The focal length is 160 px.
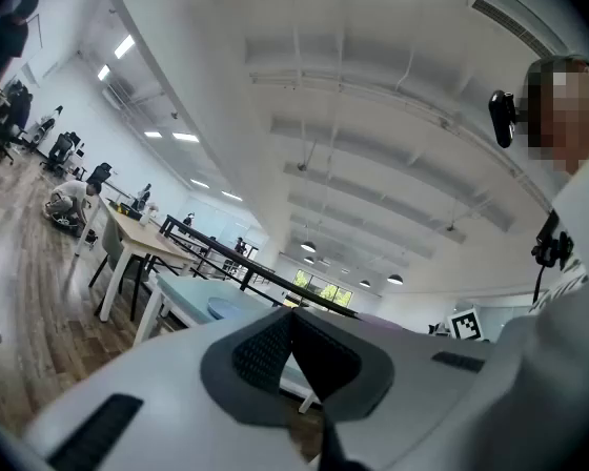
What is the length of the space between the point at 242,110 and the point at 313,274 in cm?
626.9

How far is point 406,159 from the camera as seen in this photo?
8.273 ft

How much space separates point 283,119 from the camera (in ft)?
9.223

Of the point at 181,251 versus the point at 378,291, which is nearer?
the point at 181,251

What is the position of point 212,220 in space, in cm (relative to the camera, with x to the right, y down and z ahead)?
(-336.3, -61.8, 610.1)

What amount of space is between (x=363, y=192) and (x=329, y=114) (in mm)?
2329

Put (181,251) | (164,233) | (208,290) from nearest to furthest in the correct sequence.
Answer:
(208,290), (181,251), (164,233)

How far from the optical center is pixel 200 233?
1.853 meters

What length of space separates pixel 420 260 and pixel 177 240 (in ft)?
24.499

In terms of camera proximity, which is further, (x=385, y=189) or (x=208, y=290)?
(x=385, y=189)

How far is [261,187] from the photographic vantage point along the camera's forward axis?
398.6 centimetres

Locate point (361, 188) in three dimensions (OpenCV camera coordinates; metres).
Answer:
(1.825, -1.270, 4.051)

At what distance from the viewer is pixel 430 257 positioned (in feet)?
15.623

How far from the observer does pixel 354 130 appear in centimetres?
248.5

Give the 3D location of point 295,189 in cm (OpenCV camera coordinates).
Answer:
(2.0, -160.1, 540.5)

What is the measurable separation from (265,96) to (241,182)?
70.23 inches

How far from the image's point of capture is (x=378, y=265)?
702.8 centimetres

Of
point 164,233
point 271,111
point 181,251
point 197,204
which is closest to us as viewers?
point 181,251

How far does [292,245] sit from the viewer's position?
7.293 metres

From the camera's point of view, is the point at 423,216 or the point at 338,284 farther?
the point at 338,284

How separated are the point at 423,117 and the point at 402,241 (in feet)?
14.700

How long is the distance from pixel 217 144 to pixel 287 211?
180.28 inches

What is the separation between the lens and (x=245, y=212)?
6279 millimetres
